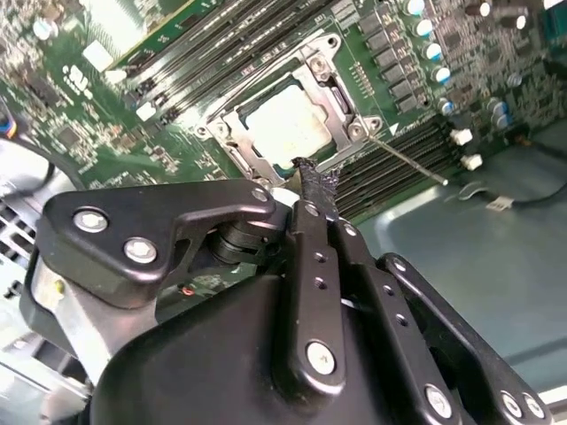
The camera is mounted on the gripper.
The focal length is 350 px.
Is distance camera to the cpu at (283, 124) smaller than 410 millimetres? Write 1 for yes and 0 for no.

1

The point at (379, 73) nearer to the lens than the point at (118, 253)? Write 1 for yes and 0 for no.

0

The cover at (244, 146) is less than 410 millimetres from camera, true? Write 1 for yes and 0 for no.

1

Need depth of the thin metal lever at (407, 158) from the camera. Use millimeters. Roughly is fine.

around 231 millimetres

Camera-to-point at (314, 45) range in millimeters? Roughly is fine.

around 195 millimetres

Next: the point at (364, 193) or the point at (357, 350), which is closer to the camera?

the point at (357, 350)

